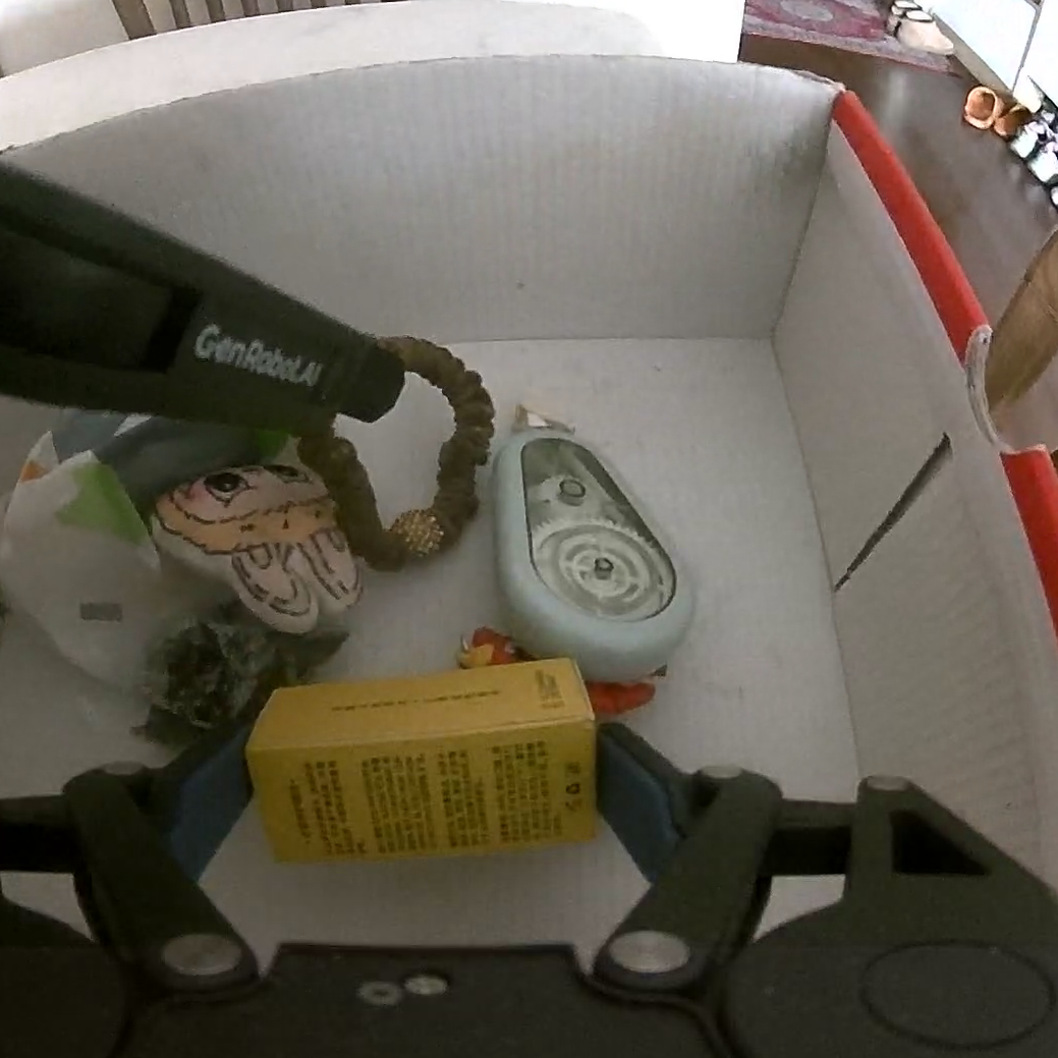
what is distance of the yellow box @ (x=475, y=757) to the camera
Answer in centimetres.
12.2 centimetres
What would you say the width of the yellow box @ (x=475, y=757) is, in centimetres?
3.3 centimetres
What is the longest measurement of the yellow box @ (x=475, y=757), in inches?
2.3 inches
